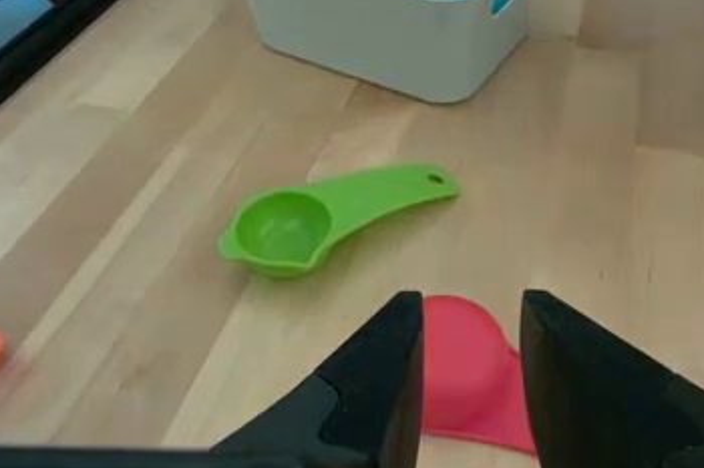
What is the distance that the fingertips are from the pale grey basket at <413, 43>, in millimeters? 313 mm.
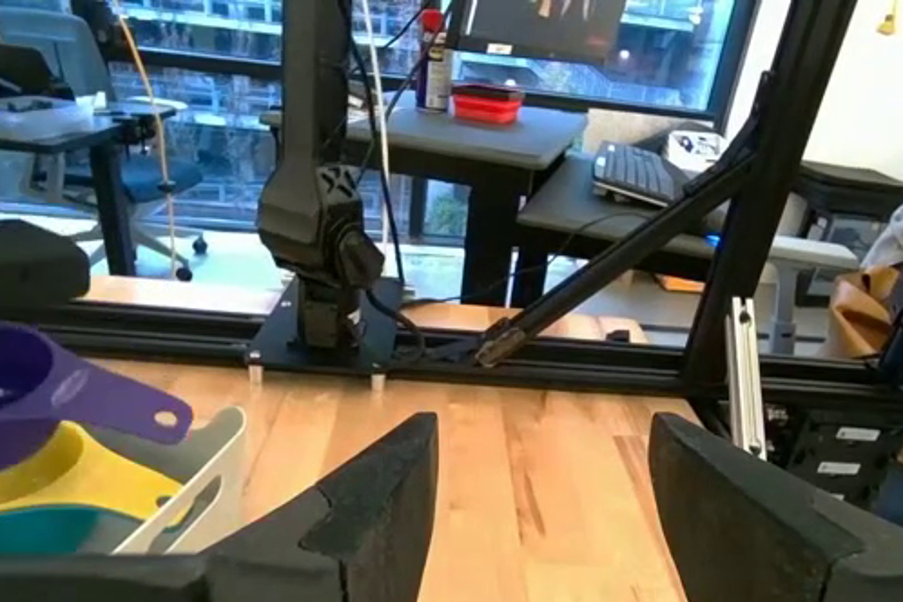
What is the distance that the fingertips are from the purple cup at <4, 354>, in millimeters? 304 mm.
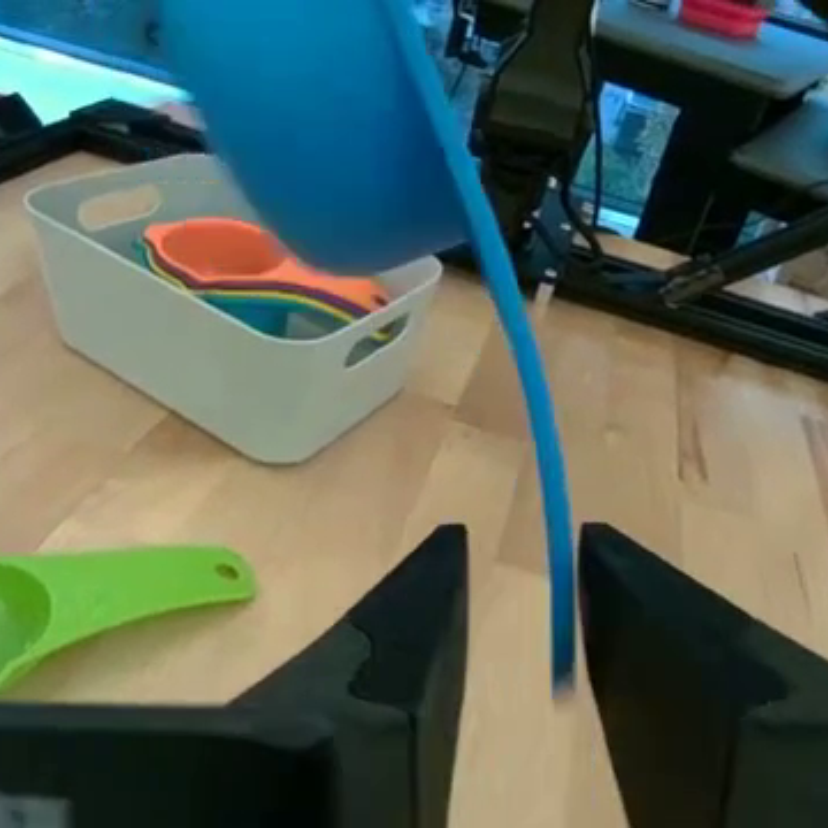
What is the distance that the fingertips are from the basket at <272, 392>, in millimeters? 256 mm.
